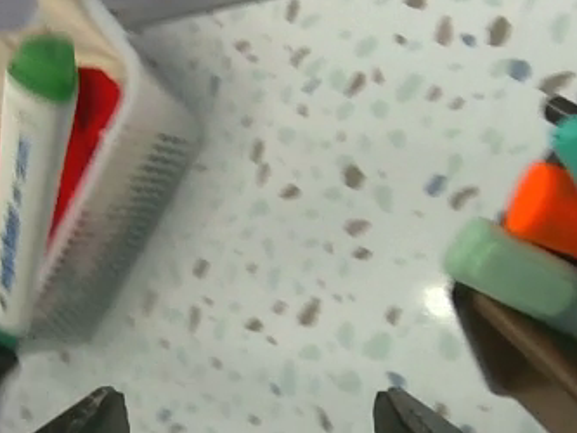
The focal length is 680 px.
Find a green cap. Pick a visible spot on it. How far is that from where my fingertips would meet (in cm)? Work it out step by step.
Where the fingertips would meet: pixel (248, 401), depth ≈ 14.9 cm
Green cap: pixel (42, 66), depth ≈ 12.2 cm
Ahead = object depth - fingertip depth = 12.2 - 14.9 = -2.7 cm
Right of the fingertips ≈ -3.7 cm
Down from the fingertips ≈ -6.3 cm
Total distance = √(ahead² + right² + down²) = √((-2.7)² + (-3.7)² + (-6.3)²) = 7.8 cm
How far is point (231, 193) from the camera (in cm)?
58.7
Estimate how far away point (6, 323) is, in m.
0.188
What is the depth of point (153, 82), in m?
0.561
